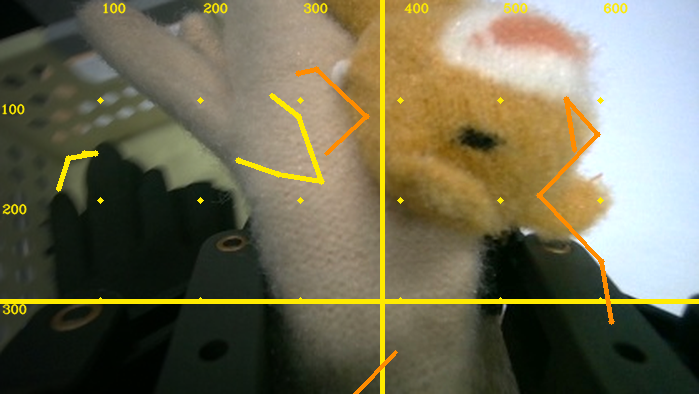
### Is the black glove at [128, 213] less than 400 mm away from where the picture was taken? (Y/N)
Y.

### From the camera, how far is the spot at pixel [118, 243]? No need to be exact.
194 mm.

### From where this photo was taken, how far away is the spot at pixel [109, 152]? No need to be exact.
220 mm.

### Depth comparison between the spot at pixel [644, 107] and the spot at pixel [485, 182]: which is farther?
The spot at pixel [644, 107].

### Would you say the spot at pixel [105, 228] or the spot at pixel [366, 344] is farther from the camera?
The spot at pixel [105, 228].

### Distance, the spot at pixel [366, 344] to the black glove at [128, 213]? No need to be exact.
189 mm.

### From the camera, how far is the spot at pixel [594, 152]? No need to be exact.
232 mm.

